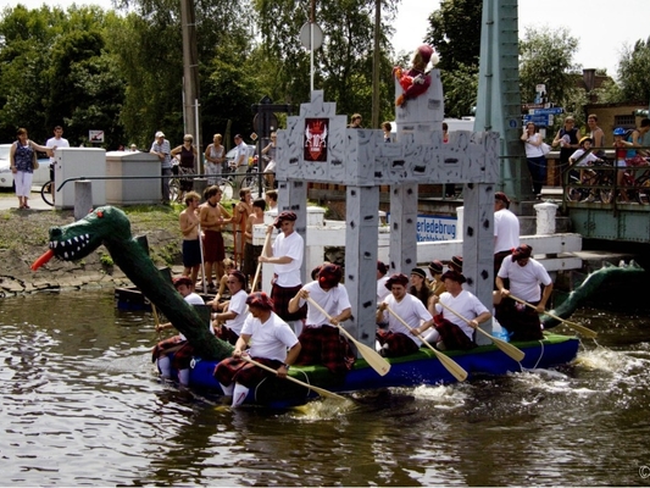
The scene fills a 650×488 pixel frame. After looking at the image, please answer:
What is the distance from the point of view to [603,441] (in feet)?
34.9

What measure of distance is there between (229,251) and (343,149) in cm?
1072

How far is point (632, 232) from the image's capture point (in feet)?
63.2

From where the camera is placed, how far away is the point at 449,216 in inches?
868

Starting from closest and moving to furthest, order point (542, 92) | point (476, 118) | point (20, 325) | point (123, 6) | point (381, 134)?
1. point (381, 134)
2. point (20, 325)
3. point (476, 118)
4. point (542, 92)
5. point (123, 6)

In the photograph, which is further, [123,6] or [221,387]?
[123,6]

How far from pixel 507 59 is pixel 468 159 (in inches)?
331

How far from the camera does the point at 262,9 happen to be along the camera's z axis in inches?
1636

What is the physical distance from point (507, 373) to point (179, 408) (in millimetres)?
4204

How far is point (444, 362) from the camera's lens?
491 inches

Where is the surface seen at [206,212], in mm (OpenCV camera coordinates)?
(-1996, -525, 17892)

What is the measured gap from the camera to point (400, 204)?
547 inches

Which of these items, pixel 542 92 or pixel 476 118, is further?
pixel 542 92

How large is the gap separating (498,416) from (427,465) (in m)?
1.97

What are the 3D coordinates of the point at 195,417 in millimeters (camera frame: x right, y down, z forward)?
(-1379, 1854, 11310)

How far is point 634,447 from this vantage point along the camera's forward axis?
1048 centimetres

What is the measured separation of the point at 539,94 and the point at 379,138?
26.7 m

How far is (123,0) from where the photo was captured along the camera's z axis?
43.9 metres

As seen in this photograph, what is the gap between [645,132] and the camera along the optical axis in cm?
1969

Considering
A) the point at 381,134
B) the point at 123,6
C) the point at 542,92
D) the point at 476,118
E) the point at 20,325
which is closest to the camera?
the point at 381,134

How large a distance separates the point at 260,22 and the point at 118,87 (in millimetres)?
15283

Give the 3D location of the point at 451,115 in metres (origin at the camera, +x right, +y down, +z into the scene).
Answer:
(5.78, -5.86, 48.39)

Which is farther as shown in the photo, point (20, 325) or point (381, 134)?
point (20, 325)
